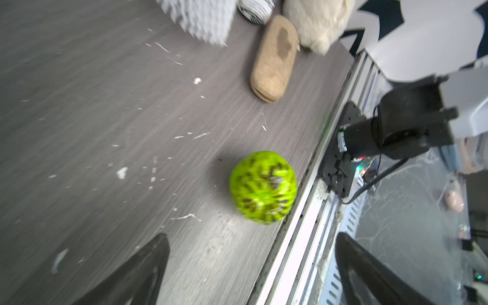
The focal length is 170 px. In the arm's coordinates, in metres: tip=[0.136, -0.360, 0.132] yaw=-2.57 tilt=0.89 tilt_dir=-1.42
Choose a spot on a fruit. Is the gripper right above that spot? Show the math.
Fruit: at (263, 180)
Going straight down, the gripper lands at: (202, 225)
Offset right in the picture ≈ 0.039 m
Offset up in the picture ≈ 0.042 m
Picture right, in the arm's axes = (cos(yaw), sin(yaw)) = (cos(-2.57), sin(-2.57)) = (-0.841, -0.541)
Picture up, in the arm's axes = (-sin(yaw), cos(yaw)) = (0.541, -0.841)
Move = offset right × picture right + offset up × picture up = 0.039 × (-0.841, -0.541) + 0.042 × (0.541, -0.841) = (-0.010, -0.056) m
Target = tip + move = (0.136, -0.360) + (-0.010, -0.056) = (0.126, -0.416) m
Distance to move = √((-0.010)² + (-0.056)²) = 0.057 m
Lined up (within 0.02 m)? 0.057 ≥ 0.02, so no
